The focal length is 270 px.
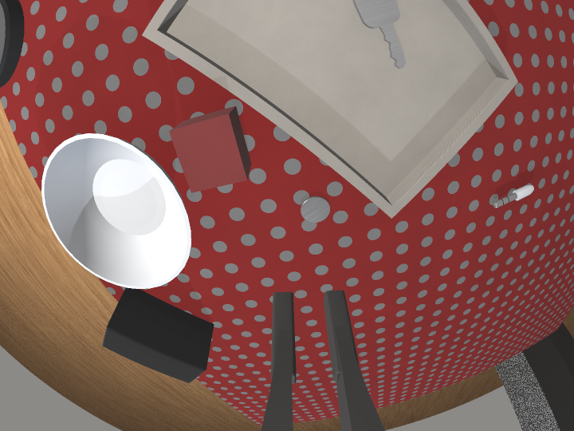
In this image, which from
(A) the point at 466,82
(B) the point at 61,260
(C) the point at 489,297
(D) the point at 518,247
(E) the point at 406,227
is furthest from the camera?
(B) the point at 61,260

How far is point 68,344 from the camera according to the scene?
62.62 inches

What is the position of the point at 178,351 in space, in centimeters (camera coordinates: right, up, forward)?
(-10.4, -13.1, 22.7)

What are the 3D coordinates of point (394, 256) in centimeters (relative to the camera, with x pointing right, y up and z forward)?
(9.8, -3.8, 23.6)

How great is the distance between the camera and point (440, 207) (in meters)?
0.21

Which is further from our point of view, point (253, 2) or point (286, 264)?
point (286, 264)

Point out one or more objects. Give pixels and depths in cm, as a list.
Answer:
- key (384, 21): 13.1 cm
- coin (315, 209): 20.5 cm
- block (212, 149): 15.1 cm
- plug (515, 195): 19.7 cm
- tray (350, 80): 15.5 cm
- bowl (115, 211): 19.7 cm

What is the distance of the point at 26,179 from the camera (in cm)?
84.8

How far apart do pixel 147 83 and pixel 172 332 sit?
0.731ft

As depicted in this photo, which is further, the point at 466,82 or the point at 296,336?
the point at 296,336

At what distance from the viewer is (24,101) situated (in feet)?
0.46

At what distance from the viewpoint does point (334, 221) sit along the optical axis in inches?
8.41

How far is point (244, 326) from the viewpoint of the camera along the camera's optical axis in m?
0.28

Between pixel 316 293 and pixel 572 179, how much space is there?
1.108 feet

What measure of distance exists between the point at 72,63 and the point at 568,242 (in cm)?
60.6

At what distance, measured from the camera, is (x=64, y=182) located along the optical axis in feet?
0.53

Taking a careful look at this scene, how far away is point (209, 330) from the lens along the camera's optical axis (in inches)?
10.56

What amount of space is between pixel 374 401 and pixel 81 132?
62.5 cm
